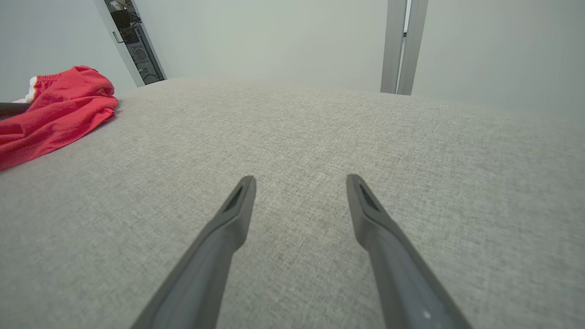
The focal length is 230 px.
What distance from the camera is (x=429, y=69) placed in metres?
0.489

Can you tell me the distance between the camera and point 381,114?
19.6cm

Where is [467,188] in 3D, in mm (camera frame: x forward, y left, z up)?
(118, -94, -13)

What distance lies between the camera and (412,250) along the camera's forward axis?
68 millimetres

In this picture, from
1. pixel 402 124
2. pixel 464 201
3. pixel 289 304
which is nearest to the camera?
pixel 289 304

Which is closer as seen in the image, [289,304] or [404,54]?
[289,304]

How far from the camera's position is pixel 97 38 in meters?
0.703

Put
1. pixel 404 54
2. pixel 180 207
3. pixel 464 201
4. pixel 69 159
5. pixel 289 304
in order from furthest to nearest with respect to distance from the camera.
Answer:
pixel 404 54 > pixel 69 159 > pixel 180 207 > pixel 464 201 > pixel 289 304

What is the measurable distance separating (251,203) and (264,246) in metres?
0.025

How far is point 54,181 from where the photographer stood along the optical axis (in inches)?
7.42

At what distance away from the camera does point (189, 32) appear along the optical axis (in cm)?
83.3

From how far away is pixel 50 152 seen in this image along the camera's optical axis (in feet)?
0.793

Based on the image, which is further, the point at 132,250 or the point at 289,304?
the point at 132,250

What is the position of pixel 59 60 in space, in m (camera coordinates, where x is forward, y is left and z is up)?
(0.644, 0.705, 0.315)

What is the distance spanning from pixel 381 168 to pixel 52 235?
0.701ft

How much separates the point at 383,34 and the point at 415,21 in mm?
66

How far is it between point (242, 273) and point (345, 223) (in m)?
0.053

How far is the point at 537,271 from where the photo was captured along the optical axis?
8.2cm

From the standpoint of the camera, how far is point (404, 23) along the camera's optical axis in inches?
18.37

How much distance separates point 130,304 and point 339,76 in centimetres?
63.1

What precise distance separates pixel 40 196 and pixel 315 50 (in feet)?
2.007

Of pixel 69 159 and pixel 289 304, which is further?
pixel 69 159

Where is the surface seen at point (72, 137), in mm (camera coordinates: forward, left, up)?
(257, 260, 32)
